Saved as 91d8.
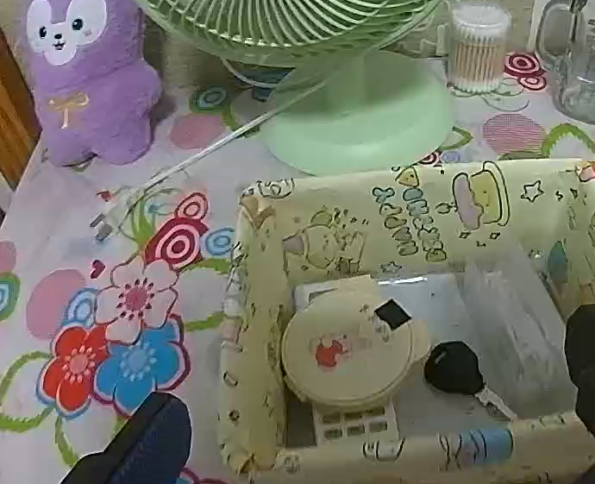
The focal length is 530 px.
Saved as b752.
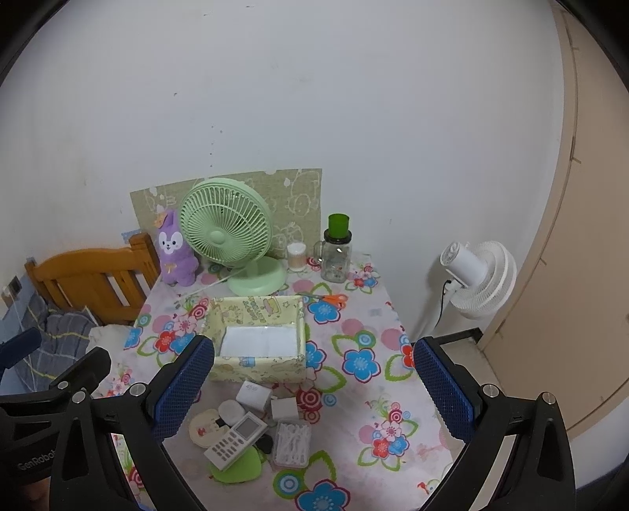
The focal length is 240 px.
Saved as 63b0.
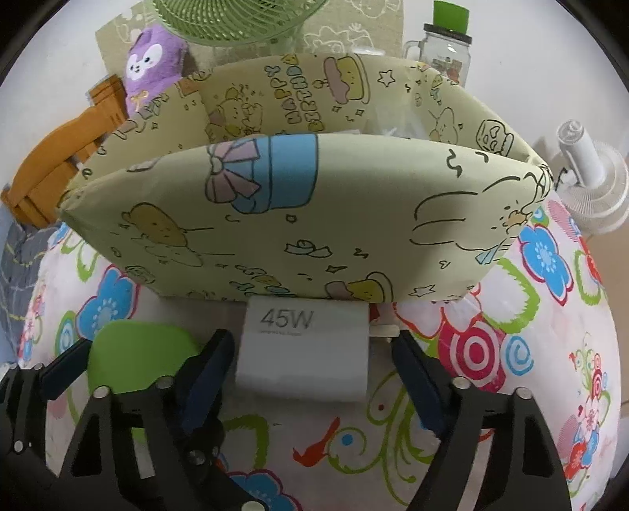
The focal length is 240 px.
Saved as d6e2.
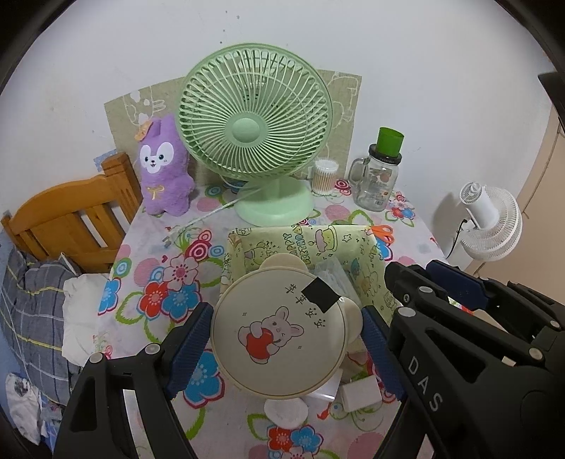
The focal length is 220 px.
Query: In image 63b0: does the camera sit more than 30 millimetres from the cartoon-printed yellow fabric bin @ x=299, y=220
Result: yes
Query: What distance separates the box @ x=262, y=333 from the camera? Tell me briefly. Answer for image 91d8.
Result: Maybe 262 millimetres.
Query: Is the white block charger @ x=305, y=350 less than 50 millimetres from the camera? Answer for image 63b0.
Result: no
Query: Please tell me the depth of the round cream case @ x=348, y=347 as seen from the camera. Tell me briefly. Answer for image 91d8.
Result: 280 millimetres or so.
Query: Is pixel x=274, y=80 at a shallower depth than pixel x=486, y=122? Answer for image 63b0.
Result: no
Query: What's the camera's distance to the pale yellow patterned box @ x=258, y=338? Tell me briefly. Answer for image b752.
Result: 508 millimetres.
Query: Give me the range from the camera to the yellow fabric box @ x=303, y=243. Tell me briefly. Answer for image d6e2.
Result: It's roughly 301 millimetres from the lens.
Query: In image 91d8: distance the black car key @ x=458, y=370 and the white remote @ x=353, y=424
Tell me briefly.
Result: ~71 millimetres
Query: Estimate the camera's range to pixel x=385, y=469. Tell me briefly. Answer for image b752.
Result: The depth is 288 millimetres.
